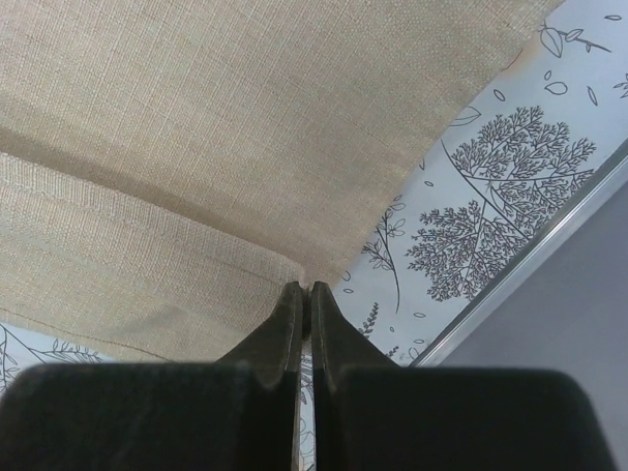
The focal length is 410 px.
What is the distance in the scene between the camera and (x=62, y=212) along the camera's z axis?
5.95 inches

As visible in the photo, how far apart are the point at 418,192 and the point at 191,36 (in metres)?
0.104

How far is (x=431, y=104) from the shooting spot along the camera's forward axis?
0.153m

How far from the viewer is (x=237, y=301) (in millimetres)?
172

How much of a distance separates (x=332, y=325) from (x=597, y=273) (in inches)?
6.78

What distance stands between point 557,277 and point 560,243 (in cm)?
1.8

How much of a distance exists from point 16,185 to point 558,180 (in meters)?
0.212

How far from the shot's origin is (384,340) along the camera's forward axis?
0.652ft

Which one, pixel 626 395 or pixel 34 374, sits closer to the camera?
pixel 34 374

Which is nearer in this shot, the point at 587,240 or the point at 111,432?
the point at 111,432

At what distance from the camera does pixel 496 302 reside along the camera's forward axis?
0.214 metres

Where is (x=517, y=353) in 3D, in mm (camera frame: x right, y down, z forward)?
(110, 64, 219)

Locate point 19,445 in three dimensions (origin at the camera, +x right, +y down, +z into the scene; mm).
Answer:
(-22, 16, 30)

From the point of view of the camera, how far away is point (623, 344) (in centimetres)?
21.4

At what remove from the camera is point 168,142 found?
0.154m

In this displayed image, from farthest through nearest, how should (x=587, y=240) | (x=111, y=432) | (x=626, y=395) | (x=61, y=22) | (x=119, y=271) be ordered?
(x=626, y=395) > (x=587, y=240) > (x=119, y=271) > (x=61, y=22) > (x=111, y=432)

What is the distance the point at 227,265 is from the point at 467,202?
0.103 m

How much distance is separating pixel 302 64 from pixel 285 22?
15 mm

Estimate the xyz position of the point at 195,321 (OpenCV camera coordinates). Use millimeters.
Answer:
(-54, 39, 184)

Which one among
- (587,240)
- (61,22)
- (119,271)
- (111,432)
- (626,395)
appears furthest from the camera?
(626,395)

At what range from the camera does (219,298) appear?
0.171 m

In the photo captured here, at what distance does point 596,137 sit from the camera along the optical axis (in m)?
0.162

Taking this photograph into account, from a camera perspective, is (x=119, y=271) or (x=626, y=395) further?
(x=626, y=395)
